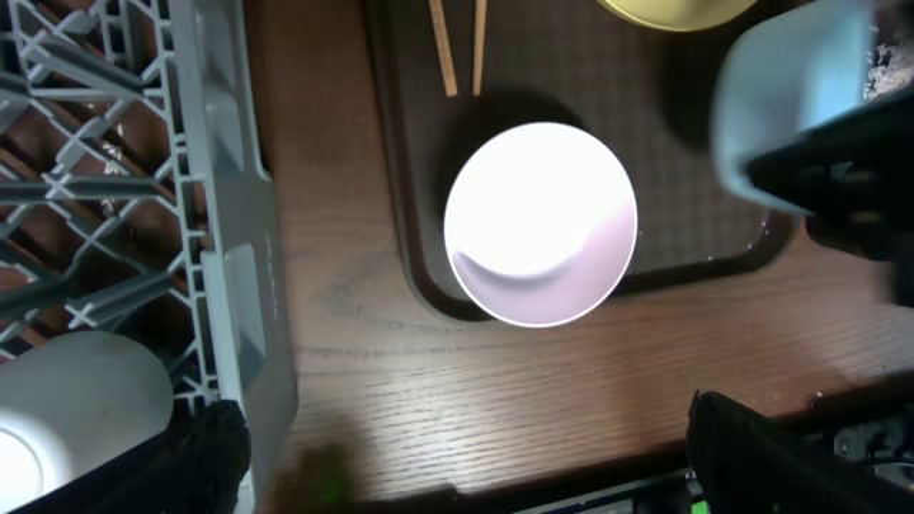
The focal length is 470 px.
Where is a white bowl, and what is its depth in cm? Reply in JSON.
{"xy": [540, 214], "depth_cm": 31.2}
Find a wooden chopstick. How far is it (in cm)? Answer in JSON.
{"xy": [452, 83], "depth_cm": 29.4}
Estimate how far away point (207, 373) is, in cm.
21.0
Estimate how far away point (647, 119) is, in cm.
32.5
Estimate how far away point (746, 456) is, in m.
0.075
